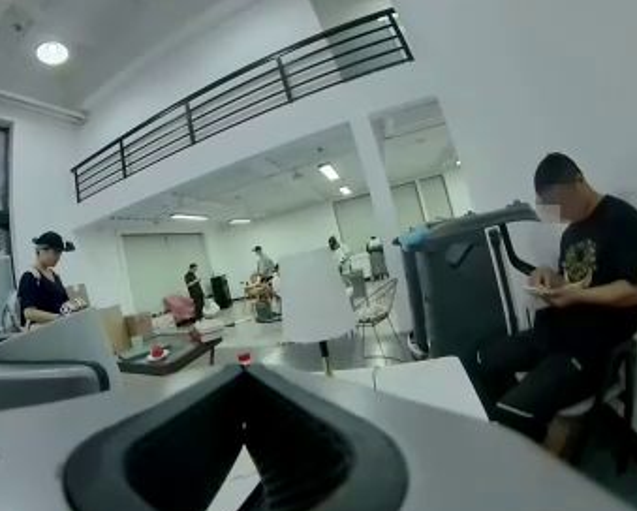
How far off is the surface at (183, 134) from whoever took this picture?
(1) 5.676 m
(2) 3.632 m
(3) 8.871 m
(2) 3.632 m
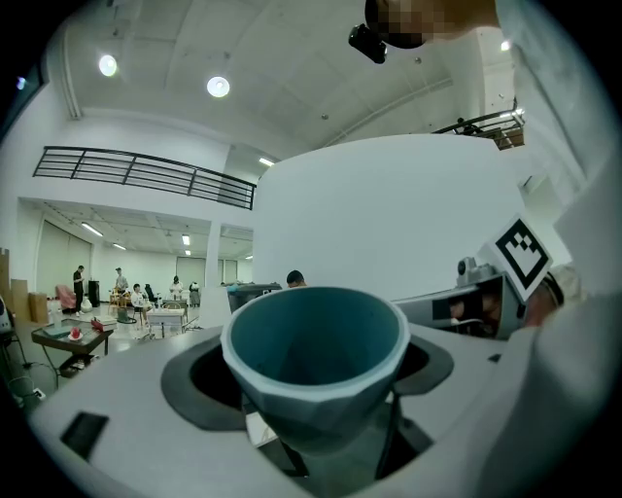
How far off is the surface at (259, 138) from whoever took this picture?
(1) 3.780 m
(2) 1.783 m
(1) 3.780 m
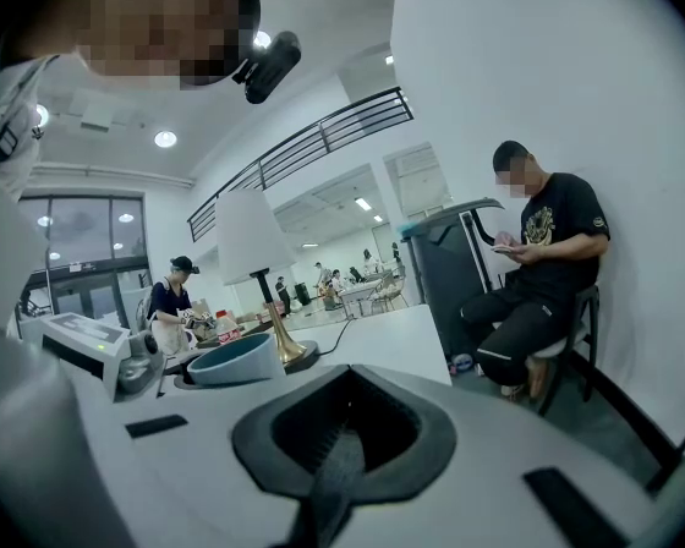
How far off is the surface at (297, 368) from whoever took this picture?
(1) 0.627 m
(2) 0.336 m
(2) 0.336 m
